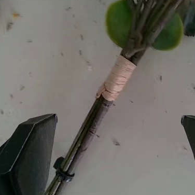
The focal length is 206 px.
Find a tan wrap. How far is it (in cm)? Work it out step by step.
Position in the image: (116, 78)
Edges: (105, 99), (128, 60)
Size in the image = sqrt((128 - 105)^2 + (99 - 60)^2) = 45 px
Real size ≈ 2.9 cm
Depth = focal length * real size / size in the image = 206 * 2.9 / 45 = 13.3 cm
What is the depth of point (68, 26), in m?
0.15
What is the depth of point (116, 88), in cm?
13.3
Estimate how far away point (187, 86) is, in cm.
14.5
